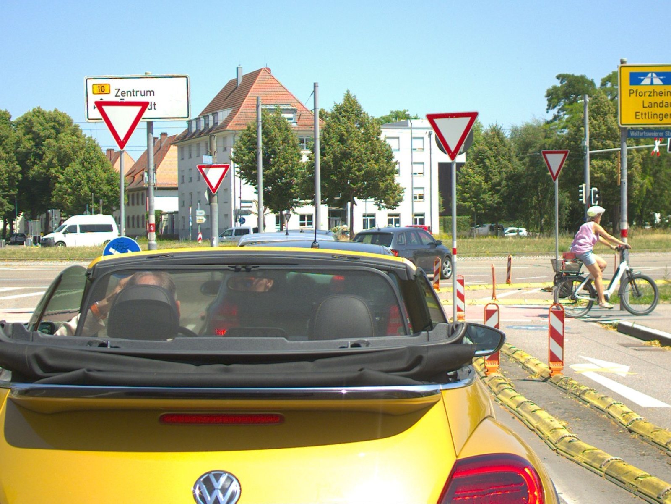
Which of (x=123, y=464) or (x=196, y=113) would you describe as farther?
(x=196, y=113)

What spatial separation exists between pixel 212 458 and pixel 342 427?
316 millimetres

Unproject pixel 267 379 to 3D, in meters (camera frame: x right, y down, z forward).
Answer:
(-0.18, 0.33, 3.72)

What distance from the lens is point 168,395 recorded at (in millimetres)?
3616

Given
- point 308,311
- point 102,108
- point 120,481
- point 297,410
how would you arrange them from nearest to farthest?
point 120,481
point 297,410
point 308,311
point 102,108

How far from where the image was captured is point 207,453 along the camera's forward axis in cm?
347

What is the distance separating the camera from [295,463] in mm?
3397

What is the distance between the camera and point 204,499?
11.0 feet

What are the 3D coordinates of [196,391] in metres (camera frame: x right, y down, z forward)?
(-0.35, 0.35, 3.66)

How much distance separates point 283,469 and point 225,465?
14 cm

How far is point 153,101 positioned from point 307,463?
22.4m

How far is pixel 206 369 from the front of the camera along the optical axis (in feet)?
12.7

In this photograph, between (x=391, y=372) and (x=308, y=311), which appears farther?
(x=308, y=311)

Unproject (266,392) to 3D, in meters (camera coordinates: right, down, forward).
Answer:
(-0.18, 0.36, 3.68)

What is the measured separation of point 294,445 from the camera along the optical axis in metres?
3.47

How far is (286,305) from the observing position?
4674mm

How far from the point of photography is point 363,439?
349 cm

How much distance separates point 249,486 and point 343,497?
224 millimetres

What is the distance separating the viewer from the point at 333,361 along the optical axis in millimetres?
3855

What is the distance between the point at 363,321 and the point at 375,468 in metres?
1.26

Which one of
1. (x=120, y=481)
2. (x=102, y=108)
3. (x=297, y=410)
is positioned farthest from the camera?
(x=102, y=108)

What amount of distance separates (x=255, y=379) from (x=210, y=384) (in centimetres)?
13

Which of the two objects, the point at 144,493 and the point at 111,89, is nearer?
the point at 144,493
